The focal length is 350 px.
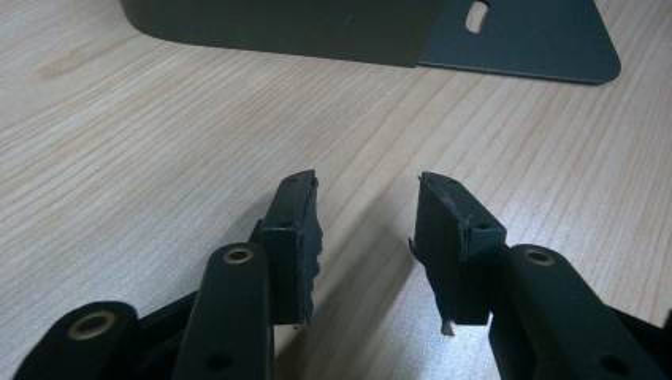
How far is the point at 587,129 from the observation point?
14.4 cm

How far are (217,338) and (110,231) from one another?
0.240 feet

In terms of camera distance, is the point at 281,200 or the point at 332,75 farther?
the point at 332,75

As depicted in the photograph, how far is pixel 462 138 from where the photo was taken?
13.4 cm

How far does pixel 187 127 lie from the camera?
0.394 feet

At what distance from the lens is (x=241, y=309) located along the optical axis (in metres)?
0.056

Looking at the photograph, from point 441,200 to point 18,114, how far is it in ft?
0.451

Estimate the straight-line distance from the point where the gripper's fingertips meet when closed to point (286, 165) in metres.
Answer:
0.032

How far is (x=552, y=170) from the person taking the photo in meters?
0.133

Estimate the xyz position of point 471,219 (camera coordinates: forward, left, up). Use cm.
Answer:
(7.0, -2.8, -0.6)

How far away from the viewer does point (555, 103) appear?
0.148 m

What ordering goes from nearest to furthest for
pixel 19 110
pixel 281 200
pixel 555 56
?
1. pixel 281 200
2. pixel 19 110
3. pixel 555 56

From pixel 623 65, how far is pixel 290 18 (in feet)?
0.523

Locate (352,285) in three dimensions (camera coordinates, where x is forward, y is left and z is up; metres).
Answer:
(0.106, -0.005, -0.029)

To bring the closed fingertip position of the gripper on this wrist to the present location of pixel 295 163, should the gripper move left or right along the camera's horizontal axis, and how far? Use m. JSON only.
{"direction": "left", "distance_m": 0.024}

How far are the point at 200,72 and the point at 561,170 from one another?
0.145 meters

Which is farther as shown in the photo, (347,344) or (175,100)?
(175,100)

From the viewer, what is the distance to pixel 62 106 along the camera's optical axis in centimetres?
11.7

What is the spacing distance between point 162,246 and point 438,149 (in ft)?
0.328

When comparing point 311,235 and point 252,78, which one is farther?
point 252,78

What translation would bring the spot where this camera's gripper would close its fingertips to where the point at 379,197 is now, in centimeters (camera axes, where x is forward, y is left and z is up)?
(0.6, -0.5, 0.5)

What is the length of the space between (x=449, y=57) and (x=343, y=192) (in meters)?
0.080

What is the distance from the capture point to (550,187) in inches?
5.12

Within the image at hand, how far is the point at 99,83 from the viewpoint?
123 mm

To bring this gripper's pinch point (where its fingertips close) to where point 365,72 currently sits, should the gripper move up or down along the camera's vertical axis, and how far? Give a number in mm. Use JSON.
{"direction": "up", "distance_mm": 56}

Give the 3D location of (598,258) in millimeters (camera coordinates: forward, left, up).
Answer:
(121, -93, -24)

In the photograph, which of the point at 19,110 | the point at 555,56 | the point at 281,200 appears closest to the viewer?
the point at 281,200
